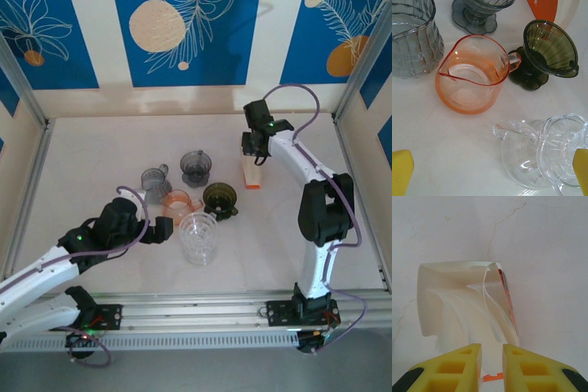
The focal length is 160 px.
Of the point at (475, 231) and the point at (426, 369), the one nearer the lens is the point at (426, 369).
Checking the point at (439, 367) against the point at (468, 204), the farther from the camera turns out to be the point at (468, 204).
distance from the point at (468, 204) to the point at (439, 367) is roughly 0.24 meters
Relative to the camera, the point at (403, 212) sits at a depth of 0.24 meters.
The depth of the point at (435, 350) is 0.22 meters.
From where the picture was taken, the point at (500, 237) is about 0.24 meters away.
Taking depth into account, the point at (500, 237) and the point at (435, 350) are 0.19 meters apart.
